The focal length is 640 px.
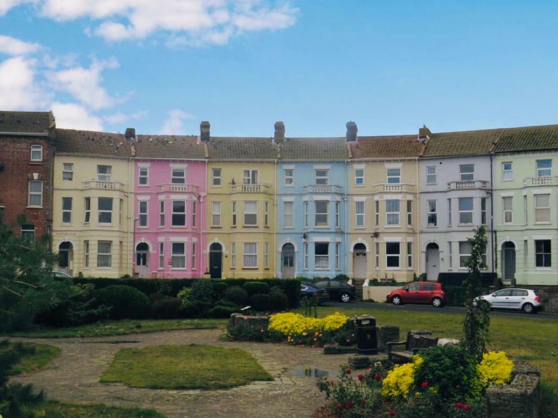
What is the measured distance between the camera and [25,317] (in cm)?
664

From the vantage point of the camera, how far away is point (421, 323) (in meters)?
26.1

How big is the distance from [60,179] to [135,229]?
678 centimetres

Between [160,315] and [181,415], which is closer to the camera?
[181,415]

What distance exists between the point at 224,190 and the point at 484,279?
21.0m

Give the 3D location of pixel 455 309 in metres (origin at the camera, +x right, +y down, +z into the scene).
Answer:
(9.90, 5.61, 35.65)

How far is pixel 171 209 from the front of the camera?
50210 millimetres

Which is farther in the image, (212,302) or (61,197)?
(61,197)

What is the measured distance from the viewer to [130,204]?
50.5 metres

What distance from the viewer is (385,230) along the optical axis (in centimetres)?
4943

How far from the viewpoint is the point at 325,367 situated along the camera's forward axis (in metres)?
16.4

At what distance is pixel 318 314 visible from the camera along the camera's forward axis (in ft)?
97.5

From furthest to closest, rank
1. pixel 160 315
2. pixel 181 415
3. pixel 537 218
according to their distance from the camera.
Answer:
1. pixel 537 218
2. pixel 160 315
3. pixel 181 415

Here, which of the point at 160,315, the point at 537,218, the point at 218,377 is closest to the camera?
the point at 218,377

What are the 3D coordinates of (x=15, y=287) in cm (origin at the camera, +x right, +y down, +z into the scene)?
(-265, 79, 643)

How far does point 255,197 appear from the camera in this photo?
50.7 metres

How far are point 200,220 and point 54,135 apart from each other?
12.8 metres

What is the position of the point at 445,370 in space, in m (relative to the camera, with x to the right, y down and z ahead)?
(2.68, 2.61, 10.23)

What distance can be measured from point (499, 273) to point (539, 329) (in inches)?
865

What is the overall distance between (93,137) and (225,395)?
41634 mm

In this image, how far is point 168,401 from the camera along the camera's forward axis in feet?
39.6

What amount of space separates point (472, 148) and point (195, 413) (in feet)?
136

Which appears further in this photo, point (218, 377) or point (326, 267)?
point (326, 267)
